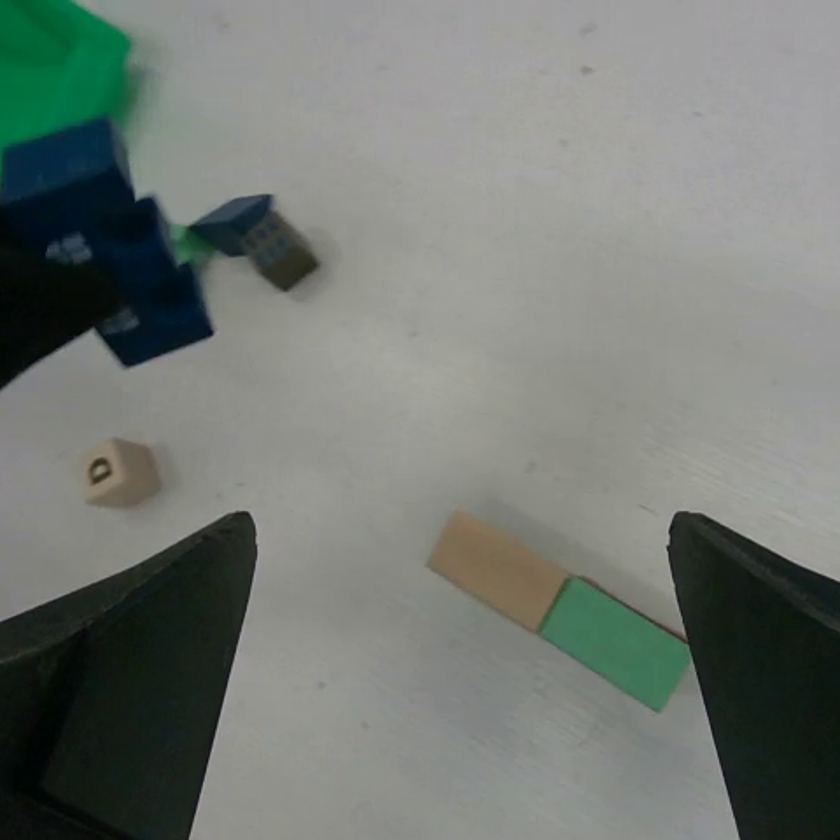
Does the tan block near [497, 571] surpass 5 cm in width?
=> no
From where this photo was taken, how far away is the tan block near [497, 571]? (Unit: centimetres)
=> ~30.1 cm
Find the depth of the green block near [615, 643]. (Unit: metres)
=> ~0.283 m
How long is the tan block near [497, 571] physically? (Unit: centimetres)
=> ~5.8 cm
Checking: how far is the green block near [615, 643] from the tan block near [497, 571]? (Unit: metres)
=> ~0.057 m
